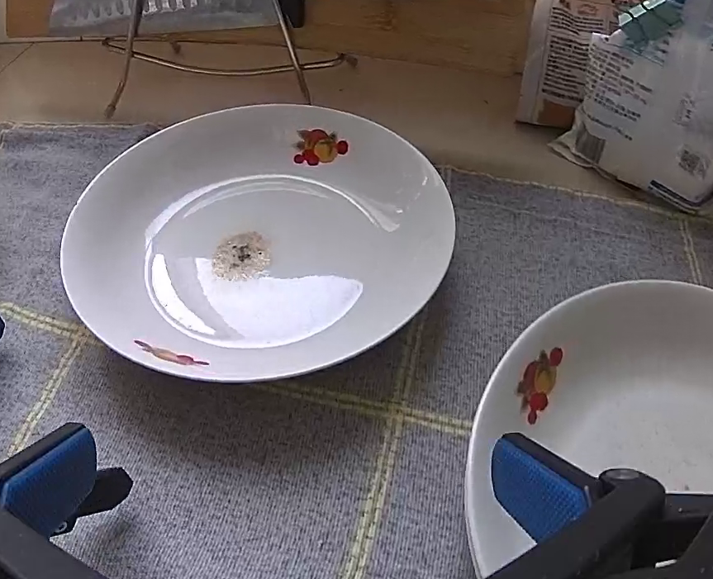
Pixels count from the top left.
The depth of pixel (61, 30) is 36 centimetres.
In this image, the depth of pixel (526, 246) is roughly 30 centimetres.
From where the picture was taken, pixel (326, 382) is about 25 centimetres away.
